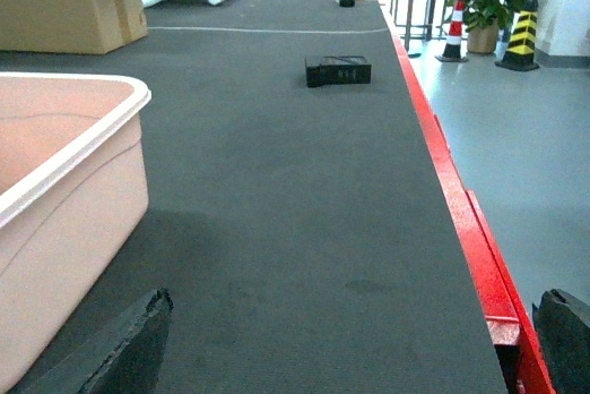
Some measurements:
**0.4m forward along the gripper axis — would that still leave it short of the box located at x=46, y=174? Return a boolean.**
False

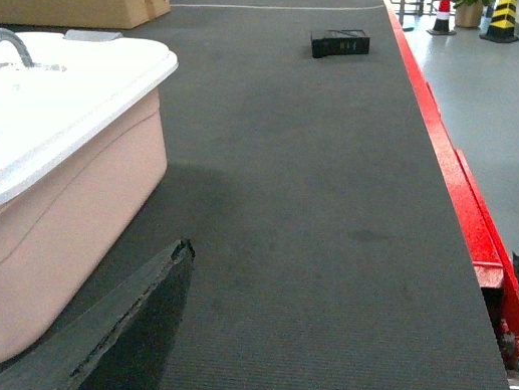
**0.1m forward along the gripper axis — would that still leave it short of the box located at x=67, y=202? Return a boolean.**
True

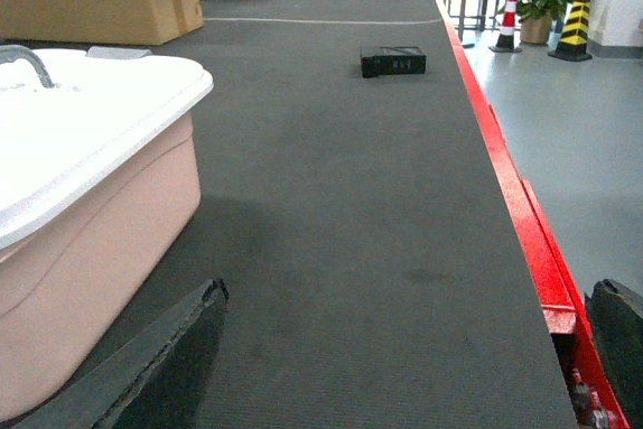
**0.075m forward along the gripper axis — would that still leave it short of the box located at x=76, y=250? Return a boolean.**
True

